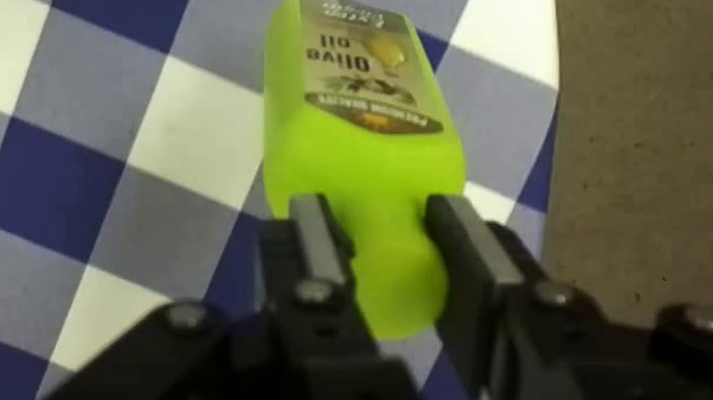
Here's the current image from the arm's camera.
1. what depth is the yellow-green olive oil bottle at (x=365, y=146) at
It's roughly 172 mm from the lens.
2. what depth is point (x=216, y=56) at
It's roughly 289 mm from the lens.
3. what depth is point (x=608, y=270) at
It's roughly 1151 mm from the lens.
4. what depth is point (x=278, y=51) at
It's roughly 210 mm from the lens.
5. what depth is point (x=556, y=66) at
It's roughly 303 mm from the lens.
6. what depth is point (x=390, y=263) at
It's roughly 155 mm from the lens.
